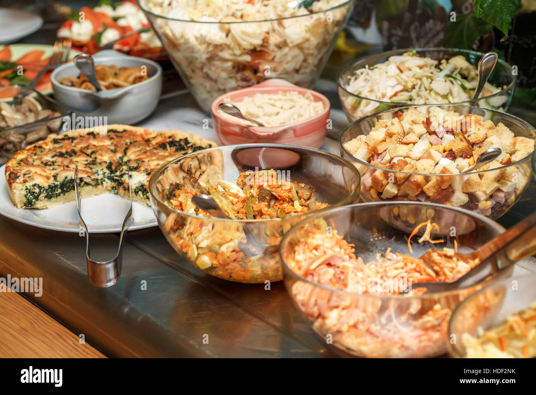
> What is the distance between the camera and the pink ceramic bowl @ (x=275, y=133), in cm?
110.1 centimeters.
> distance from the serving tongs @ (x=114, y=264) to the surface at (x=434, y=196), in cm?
35.6 centimeters.
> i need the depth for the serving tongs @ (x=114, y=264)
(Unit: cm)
92.0 centimeters.
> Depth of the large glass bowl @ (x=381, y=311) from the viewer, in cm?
76.0 centimeters.
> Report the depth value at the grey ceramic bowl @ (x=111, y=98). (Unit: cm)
128.5 centimeters.
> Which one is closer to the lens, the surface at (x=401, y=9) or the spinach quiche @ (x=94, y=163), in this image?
The spinach quiche @ (x=94, y=163).
